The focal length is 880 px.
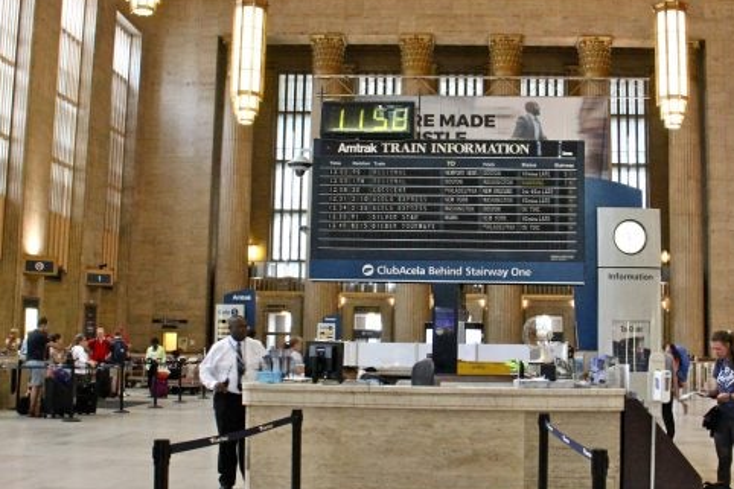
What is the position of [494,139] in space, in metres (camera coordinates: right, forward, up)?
(1.28, 8.74, 1.05)

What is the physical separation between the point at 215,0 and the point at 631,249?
2286cm

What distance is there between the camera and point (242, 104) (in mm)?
17745

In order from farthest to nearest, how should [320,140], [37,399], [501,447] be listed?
1. [37,399]
2. [320,140]
3. [501,447]

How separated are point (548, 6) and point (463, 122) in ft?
74.6

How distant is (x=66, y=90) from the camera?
27273mm

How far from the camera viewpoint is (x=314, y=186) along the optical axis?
842 cm

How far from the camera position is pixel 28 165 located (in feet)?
79.3

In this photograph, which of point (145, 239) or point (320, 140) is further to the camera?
point (145, 239)

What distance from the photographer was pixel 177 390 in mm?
24026

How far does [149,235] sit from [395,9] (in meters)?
11.7

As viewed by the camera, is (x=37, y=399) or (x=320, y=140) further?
(x=37, y=399)

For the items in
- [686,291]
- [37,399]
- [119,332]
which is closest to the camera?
[37,399]

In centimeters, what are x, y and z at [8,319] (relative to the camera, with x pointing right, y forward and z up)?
(-906, 2307, -190)

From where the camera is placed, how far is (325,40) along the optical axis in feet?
102

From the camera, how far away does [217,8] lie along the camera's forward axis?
31.7 m

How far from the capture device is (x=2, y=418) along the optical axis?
15303 mm

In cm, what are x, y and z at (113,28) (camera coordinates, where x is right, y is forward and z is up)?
(-816, 2932, 699)

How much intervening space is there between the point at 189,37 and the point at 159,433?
21.3 metres

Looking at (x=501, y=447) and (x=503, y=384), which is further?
(x=503, y=384)

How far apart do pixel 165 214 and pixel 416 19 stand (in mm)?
11192

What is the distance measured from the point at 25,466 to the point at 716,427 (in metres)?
6.90

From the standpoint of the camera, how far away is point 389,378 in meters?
8.33
